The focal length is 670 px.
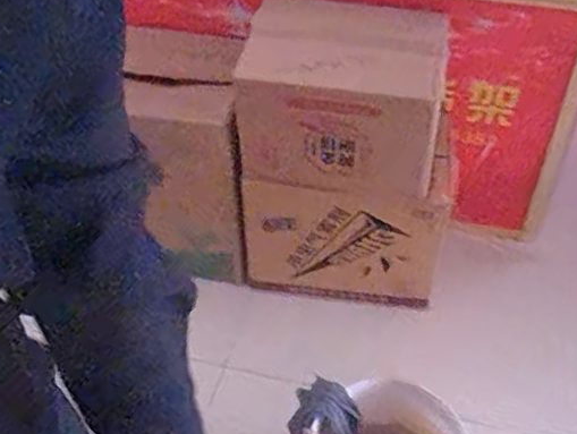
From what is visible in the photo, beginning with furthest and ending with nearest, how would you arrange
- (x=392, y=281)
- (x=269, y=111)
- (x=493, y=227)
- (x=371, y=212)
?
(x=493, y=227) > (x=392, y=281) > (x=371, y=212) > (x=269, y=111)

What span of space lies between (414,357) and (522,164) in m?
0.548

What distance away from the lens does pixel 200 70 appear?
54.42 inches

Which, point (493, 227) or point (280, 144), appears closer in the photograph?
point (280, 144)

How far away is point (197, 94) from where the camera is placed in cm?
128.2

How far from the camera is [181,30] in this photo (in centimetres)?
137.0

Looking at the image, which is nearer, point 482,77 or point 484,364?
point 482,77

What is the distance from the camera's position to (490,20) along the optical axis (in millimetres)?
1245

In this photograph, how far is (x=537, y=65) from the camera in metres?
1.287

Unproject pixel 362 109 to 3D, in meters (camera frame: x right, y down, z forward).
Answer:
(0.124, -0.182, 1.123)

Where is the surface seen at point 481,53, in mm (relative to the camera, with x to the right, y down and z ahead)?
(378, -320, 1298)

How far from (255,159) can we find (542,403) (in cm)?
84.8

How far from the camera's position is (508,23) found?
1.241 m

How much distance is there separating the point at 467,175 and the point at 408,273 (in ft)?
1.016

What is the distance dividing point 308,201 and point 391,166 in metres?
0.196

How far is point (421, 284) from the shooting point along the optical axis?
149.5 cm

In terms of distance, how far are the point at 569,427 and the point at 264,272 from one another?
2.461ft

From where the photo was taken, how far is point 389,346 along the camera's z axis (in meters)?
1.683

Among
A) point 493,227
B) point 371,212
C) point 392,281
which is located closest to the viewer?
point 371,212

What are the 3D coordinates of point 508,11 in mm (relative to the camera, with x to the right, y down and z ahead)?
(405, -378, 1219)

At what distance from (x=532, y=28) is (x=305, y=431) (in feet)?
2.717

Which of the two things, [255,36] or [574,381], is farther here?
[574,381]

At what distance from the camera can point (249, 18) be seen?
1.313 metres
